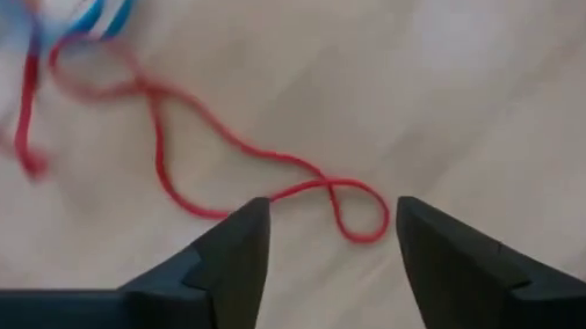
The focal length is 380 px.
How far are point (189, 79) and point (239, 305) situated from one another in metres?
0.10

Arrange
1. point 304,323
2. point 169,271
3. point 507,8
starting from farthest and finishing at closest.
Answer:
point 304,323, point 507,8, point 169,271

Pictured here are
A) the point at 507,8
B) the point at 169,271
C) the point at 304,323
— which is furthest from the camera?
the point at 304,323

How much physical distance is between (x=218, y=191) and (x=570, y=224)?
148 millimetres

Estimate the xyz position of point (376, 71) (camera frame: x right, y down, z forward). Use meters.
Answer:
(0.033, -0.036, 0.145)

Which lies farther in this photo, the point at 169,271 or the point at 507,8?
the point at 507,8

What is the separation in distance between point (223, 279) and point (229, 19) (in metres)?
0.11

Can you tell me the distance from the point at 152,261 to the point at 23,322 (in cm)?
12.6

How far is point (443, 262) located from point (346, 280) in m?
0.09

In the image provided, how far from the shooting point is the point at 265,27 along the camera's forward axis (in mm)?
142

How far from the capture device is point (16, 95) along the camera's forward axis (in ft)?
0.48

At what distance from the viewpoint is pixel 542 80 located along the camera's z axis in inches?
5.72

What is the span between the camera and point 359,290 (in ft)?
0.52

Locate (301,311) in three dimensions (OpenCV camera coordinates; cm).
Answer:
(0.4, 6.2, 16.0)

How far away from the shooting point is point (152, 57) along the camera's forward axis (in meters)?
0.14

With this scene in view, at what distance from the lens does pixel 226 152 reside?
0.15 metres

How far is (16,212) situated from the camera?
15.3cm

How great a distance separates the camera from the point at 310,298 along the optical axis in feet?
0.52

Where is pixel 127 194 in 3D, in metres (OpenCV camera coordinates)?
(-0.066, 0.012, 0.152)

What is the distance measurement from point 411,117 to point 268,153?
0.06 m

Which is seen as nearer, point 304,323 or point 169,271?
point 169,271

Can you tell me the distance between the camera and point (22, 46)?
143 mm

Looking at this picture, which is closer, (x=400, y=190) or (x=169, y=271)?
(x=169, y=271)
